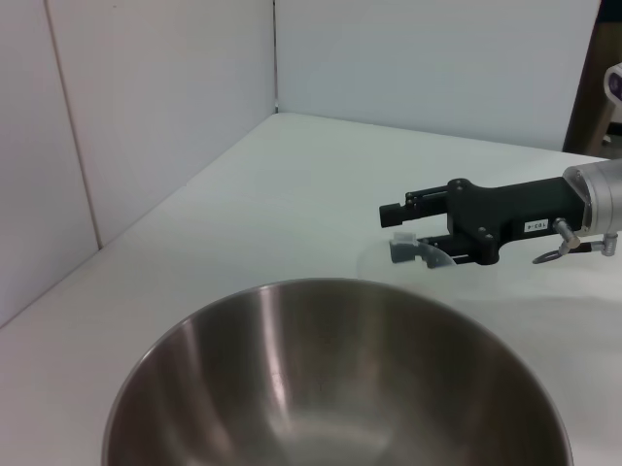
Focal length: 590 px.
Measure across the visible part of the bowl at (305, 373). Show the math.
Physical size ~ 20.9 cm
Edges: (131, 372), (531, 372)
Size in the image = 531 - 131 = 400 px
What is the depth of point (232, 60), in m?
0.72
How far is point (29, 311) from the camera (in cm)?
49.5
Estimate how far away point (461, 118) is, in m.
0.78
